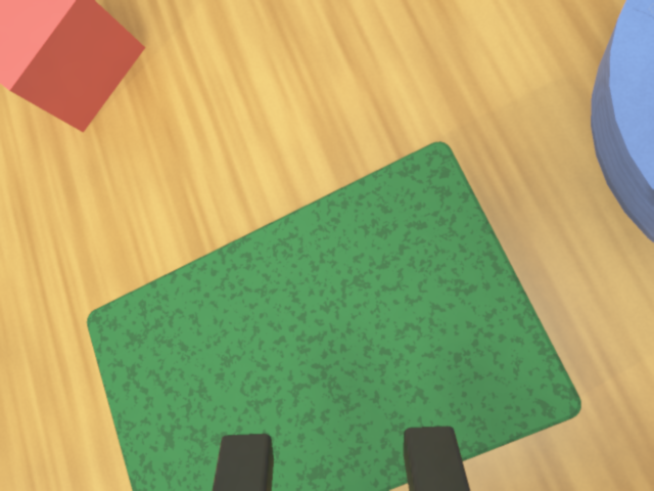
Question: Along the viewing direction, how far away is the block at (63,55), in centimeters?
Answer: Approx. 18 centimeters

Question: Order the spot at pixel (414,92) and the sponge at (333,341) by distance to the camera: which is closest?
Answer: The sponge at (333,341)

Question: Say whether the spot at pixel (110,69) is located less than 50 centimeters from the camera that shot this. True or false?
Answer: True

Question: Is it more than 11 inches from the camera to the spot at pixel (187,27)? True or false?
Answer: False

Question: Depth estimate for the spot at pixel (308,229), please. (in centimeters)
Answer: Approx. 14 centimeters

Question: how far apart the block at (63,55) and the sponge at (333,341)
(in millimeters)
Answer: Approx. 124 millimeters

